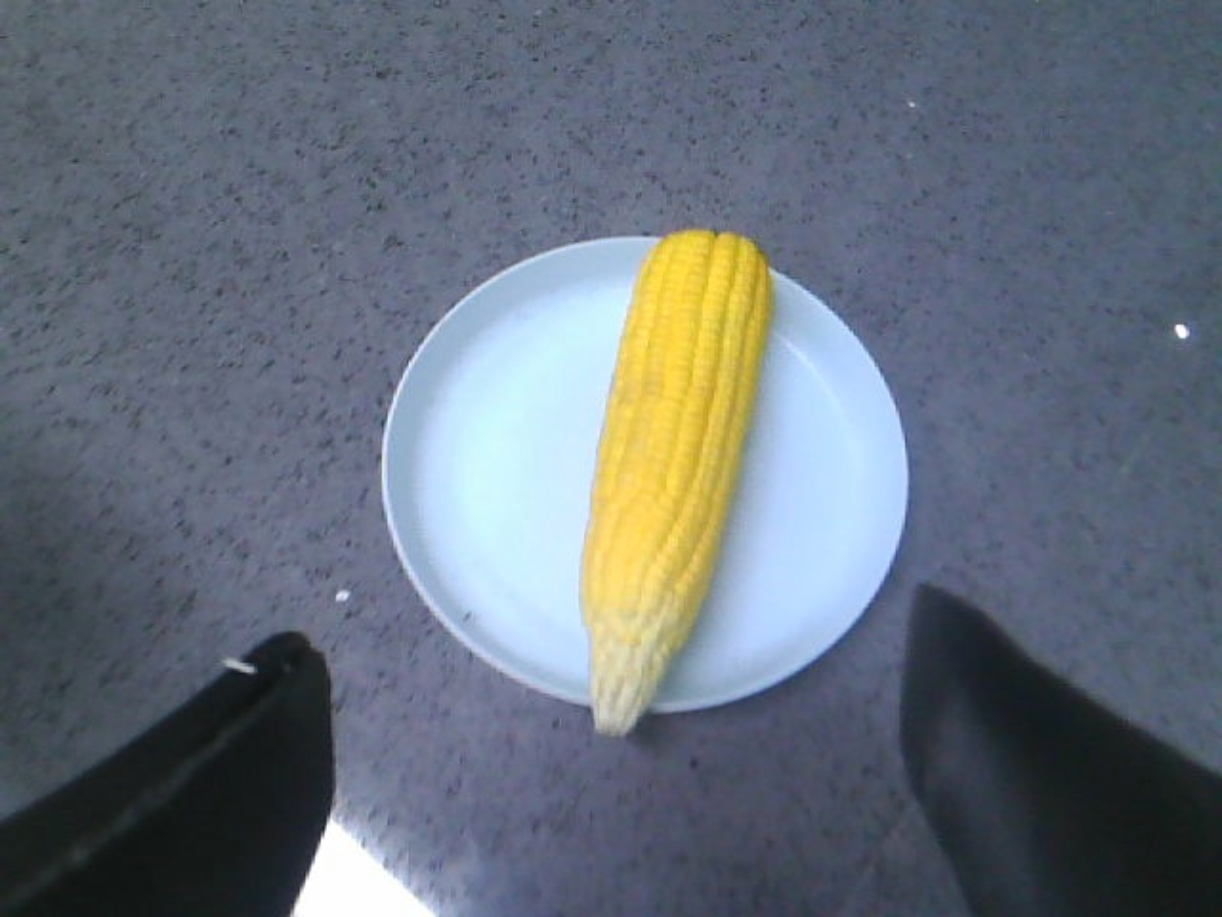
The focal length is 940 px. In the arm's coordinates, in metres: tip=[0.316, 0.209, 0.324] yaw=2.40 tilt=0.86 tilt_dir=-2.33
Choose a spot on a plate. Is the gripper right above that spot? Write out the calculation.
Plate: pixel (493, 425)
Spot straight below the gripper: (620, 852)
Gap right in the image ~ -0.045 m
Gap up in the image ~ 0.145 m
Image right, in the arm's axes = (cos(yaw), sin(yaw)) = (cos(2.40), sin(2.40)) = (-0.737, 0.675)
Image up, in the arm's axes = (-sin(yaw), cos(yaw)) = (-0.675, -0.737)
Move = gap right * image right + gap up * image up = -0.045 * (-0.737, 0.675) + 0.145 * (-0.675, -0.737) = (-0.065, -0.137) m
New position = tip + move = (0.316, 0.209) + (-0.065, -0.137) = (0.251, 0.072) m
Length of the move = sqrt((-0.065)**2 + (-0.137)**2) = 0.152 m
Lined up (within 0.02 m)? 0.152 >= 0.02, so no
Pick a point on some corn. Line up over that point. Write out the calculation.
Corn: pixel (690, 362)
Spot straight below the gripper: (620, 852)
Gap right in the image ~ 0.026 m
Gap up in the image ~ 0.143 m
Image right, in the arm's axes = (cos(yaw), sin(yaw)) = (cos(2.40), sin(2.40)) = (-0.737, 0.675)
Image up, in the arm's axes = (-sin(yaw), cos(yaw)) = (-0.675, -0.737)
Move = gap right * image right + gap up * image up = 0.026 * (-0.737, 0.675) + 0.143 * (-0.675, -0.737) = (-0.116, -0.088) m
New position = tip + move = (0.316, 0.209) + (-0.116, -0.088) = (0.200, 0.121) m
Length of the move = sqrt((-0.116)**2 + (-0.088)**2) = 0.146 m
Lined up to begin with (within 0.02 m)? 0.146 >= 0.02, so no
